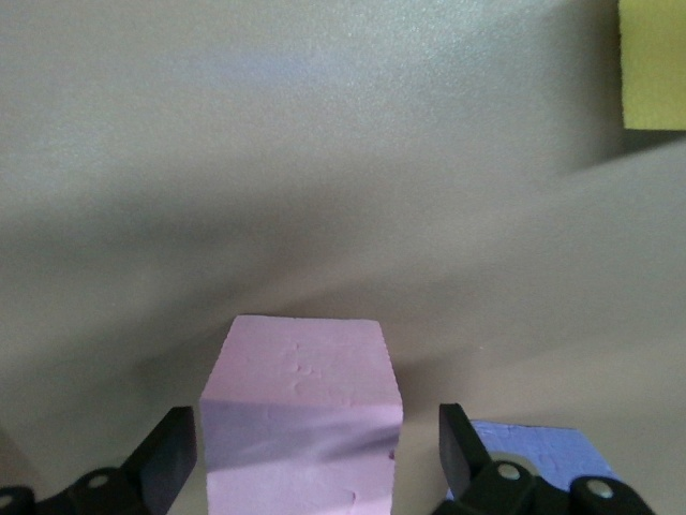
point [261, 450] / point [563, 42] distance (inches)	6.9
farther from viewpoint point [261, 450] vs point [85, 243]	point [85, 243]
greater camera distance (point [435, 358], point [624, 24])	point [435, 358]
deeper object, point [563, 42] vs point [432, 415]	point [432, 415]
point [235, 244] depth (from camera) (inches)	6.6
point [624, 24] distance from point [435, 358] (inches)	5.8
